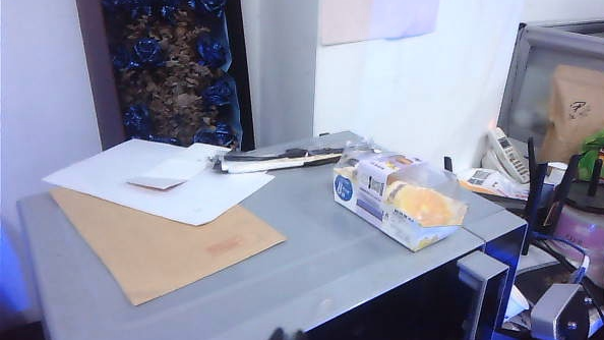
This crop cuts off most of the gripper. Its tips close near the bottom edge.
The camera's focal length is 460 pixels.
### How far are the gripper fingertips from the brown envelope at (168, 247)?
It measures 13.9 inches.

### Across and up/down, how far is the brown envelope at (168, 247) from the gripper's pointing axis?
You'd move 5.6 inches to the left and 7.8 inches down.

